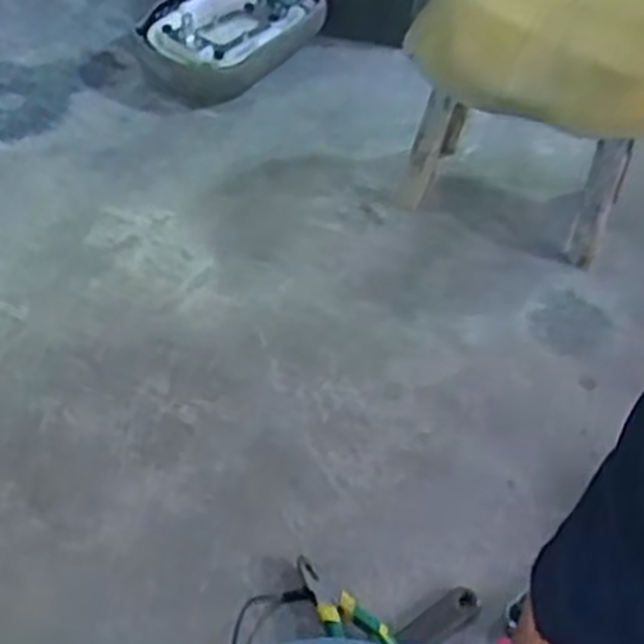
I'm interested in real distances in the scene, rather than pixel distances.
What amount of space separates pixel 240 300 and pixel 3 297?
34.5 cm

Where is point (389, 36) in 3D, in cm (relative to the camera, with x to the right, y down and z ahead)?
(15.3, -64.4, 209.0)

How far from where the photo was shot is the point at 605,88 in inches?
46.07

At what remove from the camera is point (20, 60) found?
1894mm

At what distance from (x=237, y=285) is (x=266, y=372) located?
7.26 inches

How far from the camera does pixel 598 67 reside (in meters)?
1.167

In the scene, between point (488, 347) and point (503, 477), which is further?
point (488, 347)

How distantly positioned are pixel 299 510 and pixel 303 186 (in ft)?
2.166

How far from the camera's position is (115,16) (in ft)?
6.858

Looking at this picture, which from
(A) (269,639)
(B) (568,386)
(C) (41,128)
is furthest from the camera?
(C) (41,128)

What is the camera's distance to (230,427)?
3.729 ft

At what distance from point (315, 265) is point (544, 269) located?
0.344 m

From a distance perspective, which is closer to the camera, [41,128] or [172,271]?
[172,271]

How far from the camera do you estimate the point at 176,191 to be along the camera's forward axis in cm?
151.5

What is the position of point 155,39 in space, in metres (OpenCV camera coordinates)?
(-0.324, -0.549, 1.795)

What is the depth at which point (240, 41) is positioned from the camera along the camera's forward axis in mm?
1788

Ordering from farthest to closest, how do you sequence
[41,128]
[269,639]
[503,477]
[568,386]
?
[41,128] → [568,386] → [503,477] → [269,639]

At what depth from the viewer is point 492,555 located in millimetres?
1008

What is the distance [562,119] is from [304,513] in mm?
642

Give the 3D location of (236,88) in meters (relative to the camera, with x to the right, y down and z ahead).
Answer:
(-0.162, -0.440, 1.737)

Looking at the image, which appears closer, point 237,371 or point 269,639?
point 269,639

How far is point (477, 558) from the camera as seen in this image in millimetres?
1006

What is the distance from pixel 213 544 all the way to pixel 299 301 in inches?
16.50
